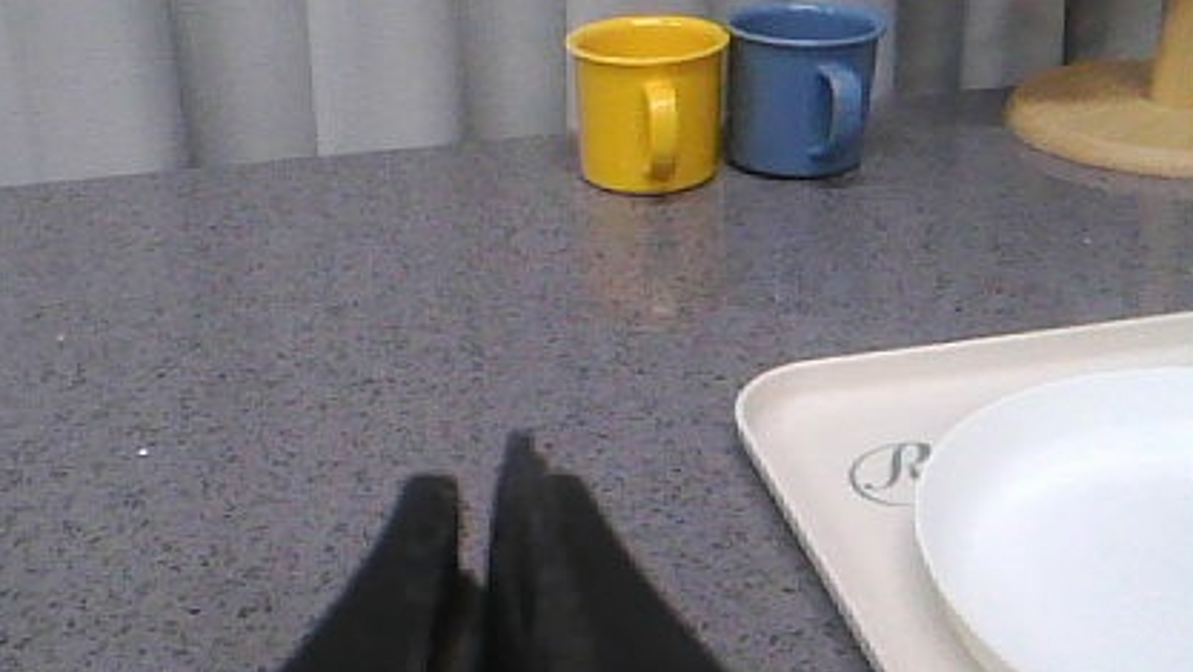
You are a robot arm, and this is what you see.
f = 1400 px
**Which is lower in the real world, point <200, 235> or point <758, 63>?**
It's point <200, 235>.

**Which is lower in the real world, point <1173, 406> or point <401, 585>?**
Point <1173, 406> is lower.

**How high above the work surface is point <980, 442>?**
Its height is 17 mm.

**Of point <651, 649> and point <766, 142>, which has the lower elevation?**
Point <766, 142> is lower.

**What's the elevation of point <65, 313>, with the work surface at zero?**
Its height is 0 mm.

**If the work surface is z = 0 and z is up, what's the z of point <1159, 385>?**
Its height is 21 mm.

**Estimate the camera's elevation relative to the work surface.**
The camera is at 246 mm.

